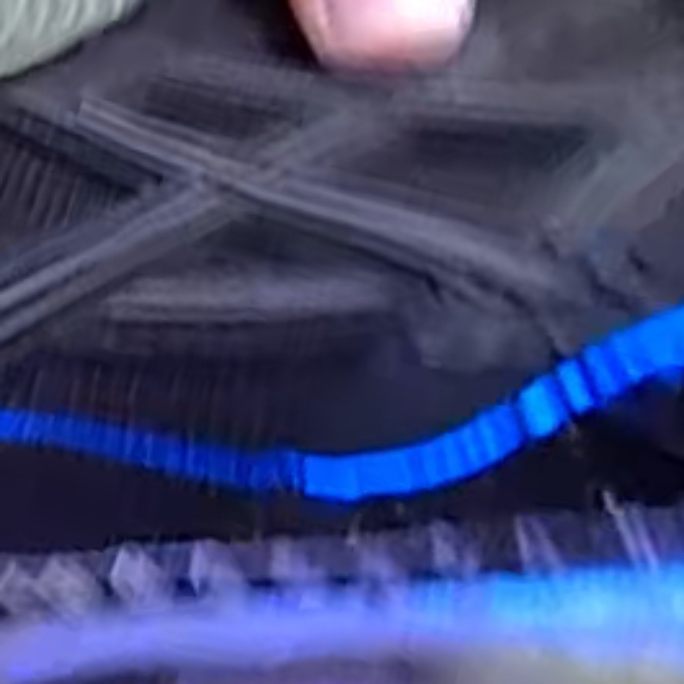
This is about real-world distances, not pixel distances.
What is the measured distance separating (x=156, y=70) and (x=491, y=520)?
0.069m

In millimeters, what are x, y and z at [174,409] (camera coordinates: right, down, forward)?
(-18, 7, 159)

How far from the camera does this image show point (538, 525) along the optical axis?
0.491ft

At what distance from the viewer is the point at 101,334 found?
16.3 cm

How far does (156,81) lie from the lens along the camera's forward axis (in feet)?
0.590

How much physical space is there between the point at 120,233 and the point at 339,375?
0.106 feet

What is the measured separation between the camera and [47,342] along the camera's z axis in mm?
165

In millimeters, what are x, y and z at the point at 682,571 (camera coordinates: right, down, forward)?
(31, 21, 147)

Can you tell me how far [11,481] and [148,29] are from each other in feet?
0.199

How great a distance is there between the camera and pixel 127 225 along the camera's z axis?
0.168m

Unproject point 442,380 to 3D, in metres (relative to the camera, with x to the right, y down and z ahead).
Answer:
(0.010, 0.004, 0.149)

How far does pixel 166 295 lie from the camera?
0.162 metres

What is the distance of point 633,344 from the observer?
0.144 metres

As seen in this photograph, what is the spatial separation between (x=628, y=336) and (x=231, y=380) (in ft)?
0.132

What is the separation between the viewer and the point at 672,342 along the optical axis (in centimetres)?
14.3

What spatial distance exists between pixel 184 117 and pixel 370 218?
30 mm

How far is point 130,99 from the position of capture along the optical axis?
17.9 cm
